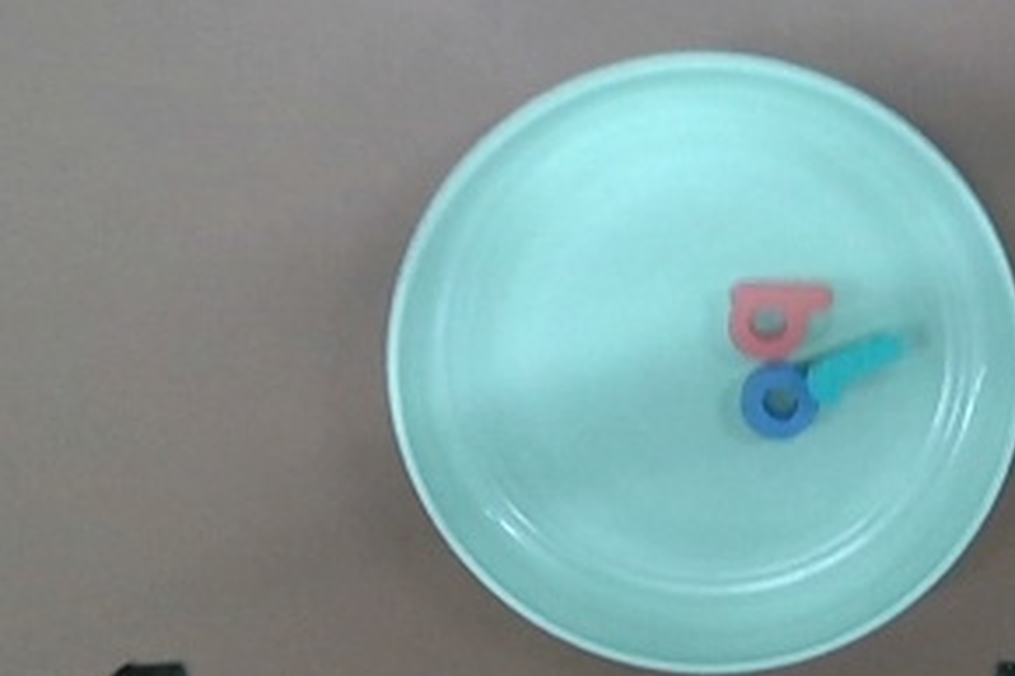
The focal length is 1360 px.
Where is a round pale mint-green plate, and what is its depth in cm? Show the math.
Location: (589, 464)
Edge pixels: (707, 54), (707, 670)
Apparent size = 670 - 54 = 616 px
True size ≈ 20.0 cm
Depth = focal length · true size / apparent size = 1360 · 20.0 / 616 = 44.2 cm
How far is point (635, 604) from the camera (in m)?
0.45
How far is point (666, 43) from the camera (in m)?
0.43
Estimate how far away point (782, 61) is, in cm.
43.5
